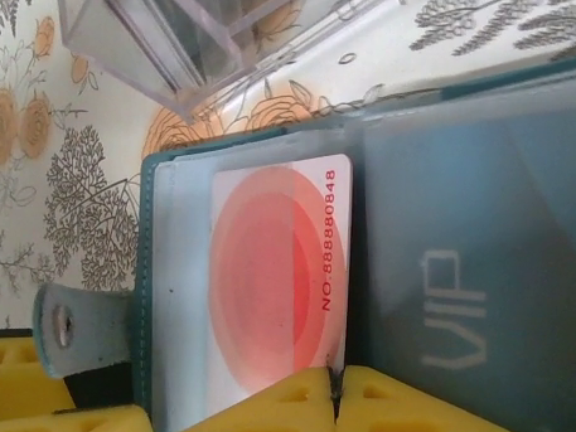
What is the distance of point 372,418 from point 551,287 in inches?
1.30

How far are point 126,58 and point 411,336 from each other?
8.8 centimetres

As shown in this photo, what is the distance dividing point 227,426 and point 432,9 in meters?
0.088

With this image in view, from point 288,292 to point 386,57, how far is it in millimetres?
56

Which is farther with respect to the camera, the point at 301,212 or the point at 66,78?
the point at 66,78

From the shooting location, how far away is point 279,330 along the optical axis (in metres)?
0.106

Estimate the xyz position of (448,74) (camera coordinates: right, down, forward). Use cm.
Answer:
(3.3, -2.9, 9.7)

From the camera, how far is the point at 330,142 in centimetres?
10.3

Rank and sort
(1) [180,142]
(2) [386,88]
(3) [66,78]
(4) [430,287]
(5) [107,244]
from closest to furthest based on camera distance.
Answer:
1. (4) [430,287]
2. (2) [386,88]
3. (1) [180,142]
4. (5) [107,244]
5. (3) [66,78]

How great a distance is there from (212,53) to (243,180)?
32 millimetres

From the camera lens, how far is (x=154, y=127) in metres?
0.165

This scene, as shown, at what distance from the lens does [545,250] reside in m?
0.072

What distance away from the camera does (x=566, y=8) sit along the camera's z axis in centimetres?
8.3

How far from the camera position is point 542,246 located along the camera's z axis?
0.072m

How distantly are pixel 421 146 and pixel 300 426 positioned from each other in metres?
0.050

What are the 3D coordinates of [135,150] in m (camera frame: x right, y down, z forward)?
(-0.052, -0.022, 0.171)

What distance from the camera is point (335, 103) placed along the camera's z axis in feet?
0.381

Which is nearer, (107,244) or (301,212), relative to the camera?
(301,212)

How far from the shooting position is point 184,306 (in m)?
0.134

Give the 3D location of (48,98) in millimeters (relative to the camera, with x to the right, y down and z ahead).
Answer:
(-102, -50, 218)

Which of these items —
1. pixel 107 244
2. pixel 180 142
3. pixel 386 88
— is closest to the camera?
pixel 386 88

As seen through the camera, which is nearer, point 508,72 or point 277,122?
point 508,72

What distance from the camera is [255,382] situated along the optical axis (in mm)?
112
